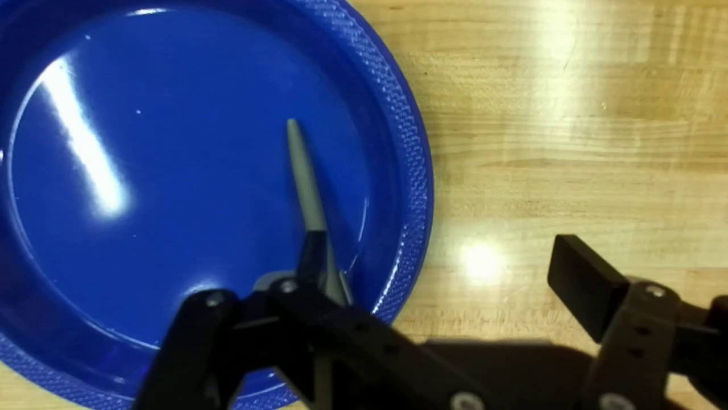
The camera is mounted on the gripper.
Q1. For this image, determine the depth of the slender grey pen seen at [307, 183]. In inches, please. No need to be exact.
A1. ~8 inches

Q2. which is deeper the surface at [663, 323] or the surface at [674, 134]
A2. the surface at [674, 134]

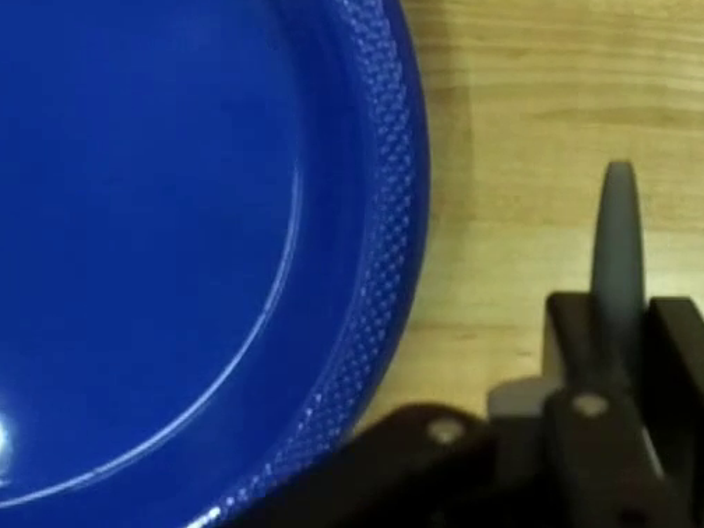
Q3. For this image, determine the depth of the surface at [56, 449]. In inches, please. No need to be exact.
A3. ~10 inches

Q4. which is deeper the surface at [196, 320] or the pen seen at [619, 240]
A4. the surface at [196, 320]

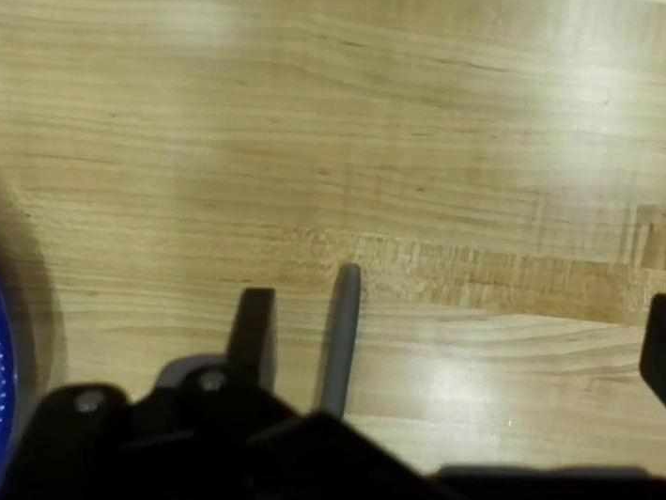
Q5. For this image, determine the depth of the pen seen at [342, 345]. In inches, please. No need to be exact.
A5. ~11 inches

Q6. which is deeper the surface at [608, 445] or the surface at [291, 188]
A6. the surface at [608, 445]

